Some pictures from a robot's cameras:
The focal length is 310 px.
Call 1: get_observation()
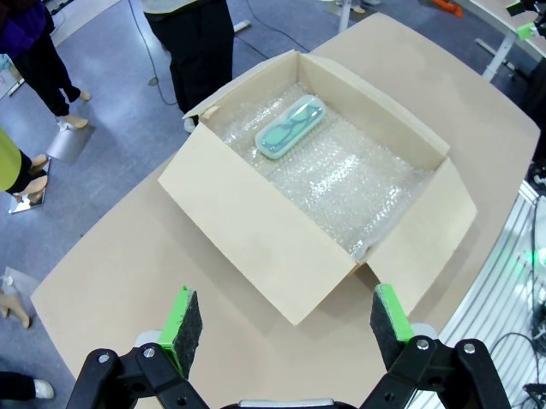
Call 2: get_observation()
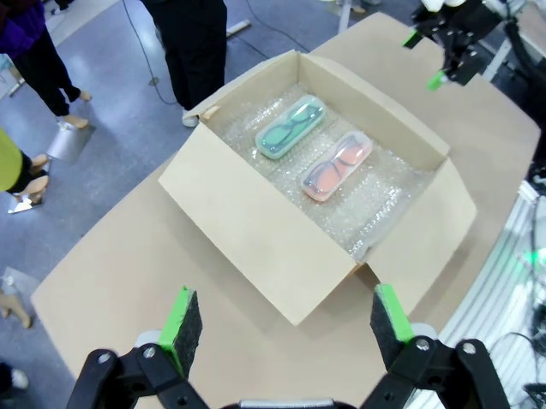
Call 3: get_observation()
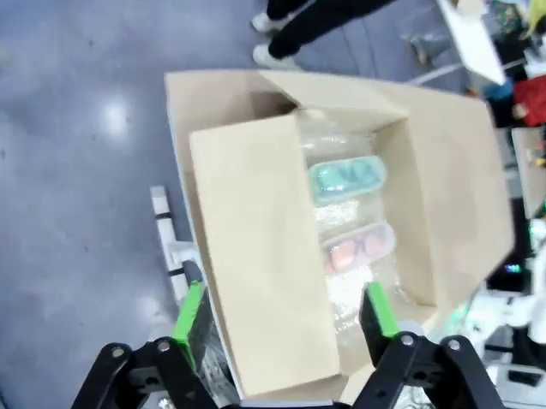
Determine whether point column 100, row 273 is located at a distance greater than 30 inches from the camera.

yep

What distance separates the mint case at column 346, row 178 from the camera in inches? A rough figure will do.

19 inches

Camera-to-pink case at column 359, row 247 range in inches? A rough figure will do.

20 inches

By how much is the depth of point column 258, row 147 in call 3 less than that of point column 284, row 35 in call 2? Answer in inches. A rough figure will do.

66 inches

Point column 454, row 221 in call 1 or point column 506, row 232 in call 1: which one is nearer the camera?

point column 454, row 221 in call 1

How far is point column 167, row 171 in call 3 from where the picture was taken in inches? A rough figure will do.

49 inches

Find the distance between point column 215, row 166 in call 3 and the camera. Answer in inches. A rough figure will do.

14 inches

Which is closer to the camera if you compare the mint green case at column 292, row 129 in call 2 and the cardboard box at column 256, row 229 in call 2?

the cardboard box

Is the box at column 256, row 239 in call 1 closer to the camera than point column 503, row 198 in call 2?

yep

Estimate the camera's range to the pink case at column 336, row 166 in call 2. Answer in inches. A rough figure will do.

22 inches

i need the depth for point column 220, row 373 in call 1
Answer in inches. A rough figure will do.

18 inches

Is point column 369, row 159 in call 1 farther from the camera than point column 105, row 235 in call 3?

nope

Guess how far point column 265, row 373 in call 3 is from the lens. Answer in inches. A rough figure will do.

14 inches

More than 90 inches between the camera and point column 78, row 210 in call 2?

nope

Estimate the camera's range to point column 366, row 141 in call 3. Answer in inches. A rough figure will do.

23 inches

